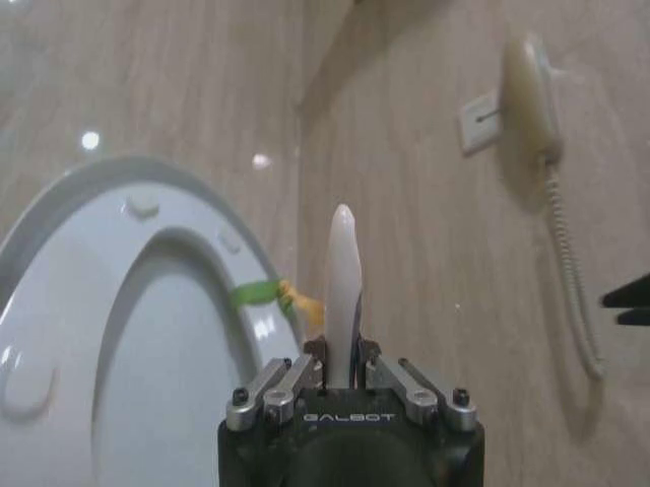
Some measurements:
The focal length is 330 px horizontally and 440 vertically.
Q1. Give me the depth of the point at 502,316.
A1. About 64.5 cm

Q2. What's the range from the camera to the point at 385,73?
A2. About 100.5 cm

Q3. What's the distance from my viewpoint to the point at 311,381?
A3. About 16.9 cm

